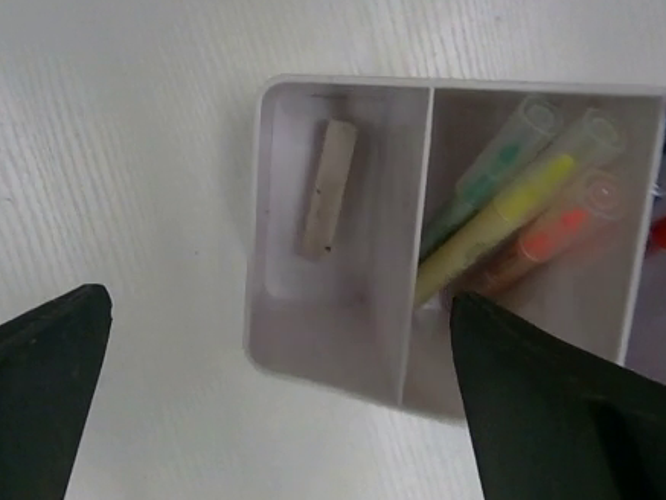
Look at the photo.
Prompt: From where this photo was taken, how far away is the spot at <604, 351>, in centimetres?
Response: Roughly 16.3 cm.

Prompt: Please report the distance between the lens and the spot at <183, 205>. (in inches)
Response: Roughly 9.8 in.

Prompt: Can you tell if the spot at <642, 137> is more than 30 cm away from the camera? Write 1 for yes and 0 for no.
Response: 0

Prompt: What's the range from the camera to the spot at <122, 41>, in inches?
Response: Roughly 9.2 in.

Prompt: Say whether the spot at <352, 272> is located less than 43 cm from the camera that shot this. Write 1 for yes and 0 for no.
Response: 1

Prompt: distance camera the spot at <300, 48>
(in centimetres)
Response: Roughly 24.0 cm.

